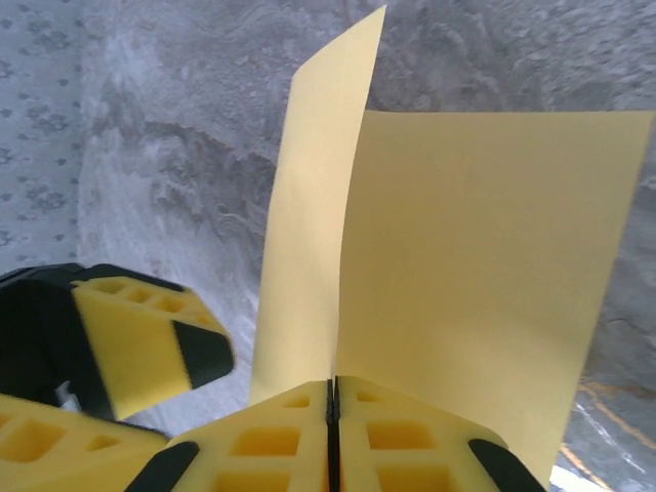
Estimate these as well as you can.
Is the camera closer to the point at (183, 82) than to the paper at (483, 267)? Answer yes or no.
no
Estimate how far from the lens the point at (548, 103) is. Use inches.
about 4.2 in
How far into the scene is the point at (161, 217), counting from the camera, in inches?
about 12.6 in
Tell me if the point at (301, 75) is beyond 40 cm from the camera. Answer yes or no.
no
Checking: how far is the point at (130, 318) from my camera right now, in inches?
about 5.6 in
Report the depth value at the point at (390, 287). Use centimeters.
about 14.7 cm
